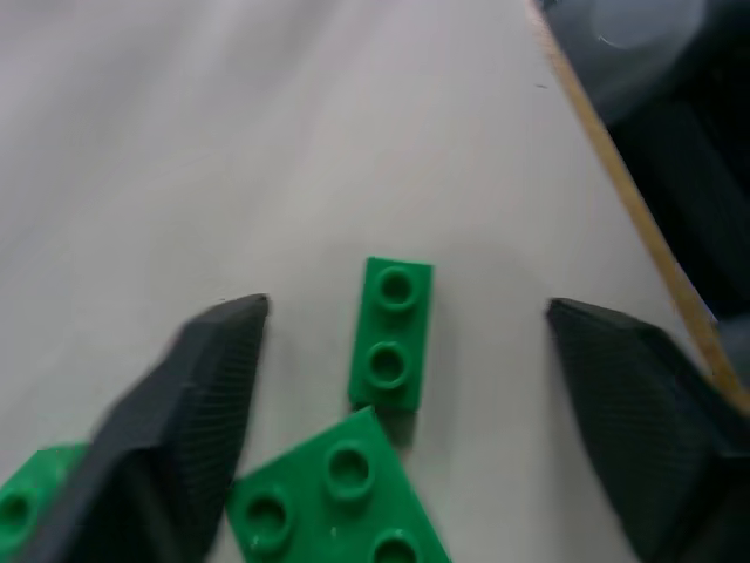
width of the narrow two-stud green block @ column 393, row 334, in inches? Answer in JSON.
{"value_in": 0.6}
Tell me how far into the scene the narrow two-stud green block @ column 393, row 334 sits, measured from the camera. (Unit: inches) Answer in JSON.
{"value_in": 3.8}
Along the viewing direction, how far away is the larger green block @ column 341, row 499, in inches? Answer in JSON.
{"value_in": 3.1}
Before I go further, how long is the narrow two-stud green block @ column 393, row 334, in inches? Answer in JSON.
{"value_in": 1.2}
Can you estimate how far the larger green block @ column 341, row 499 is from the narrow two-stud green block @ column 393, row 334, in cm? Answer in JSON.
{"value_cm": 3.4}
